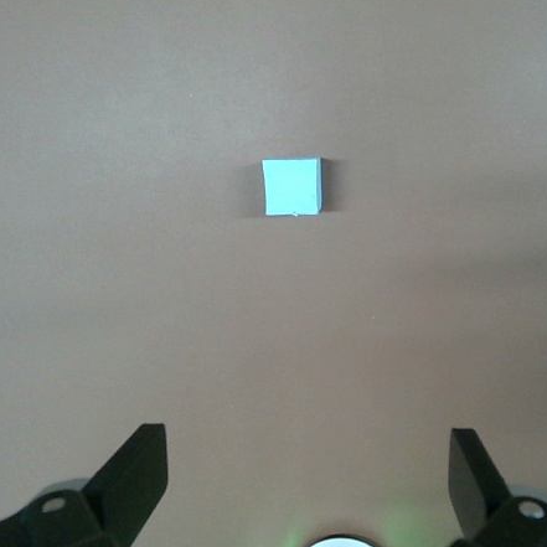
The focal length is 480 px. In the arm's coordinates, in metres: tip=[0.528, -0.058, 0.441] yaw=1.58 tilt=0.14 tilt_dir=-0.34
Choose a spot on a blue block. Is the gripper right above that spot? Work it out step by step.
Blue block: pixel (292, 179)
Going straight down, the gripper lands at: (347, 246)
Error right in the image ~ -0.056 m
Error up in the image ~ 0.085 m
Image right, in the arm's axes = (cos(yaw), sin(yaw)) = (cos(1.58), sin(1.58)) = (-0.009, 1.000)
Image up, in the arm's axes = (-sin(yaw), cos(yaw)) = (-1.000, -0.009)
Move = error right * image right + error up * image up = -0.056 * (-0.009, 1.000) + 0.085 * (-1.000, -0.009) = (-0.084, -0.057) m
Goal = tip + move = (0.528, -0.058) + (-0.084, -0.057) = (0.444, -0.115) m
Distance to move = sqrt((-0.084)**2 + (-0.057)**2) = 0.102 m
Lined up (within 0.02 m)? 0.102 >= 0.02, so no
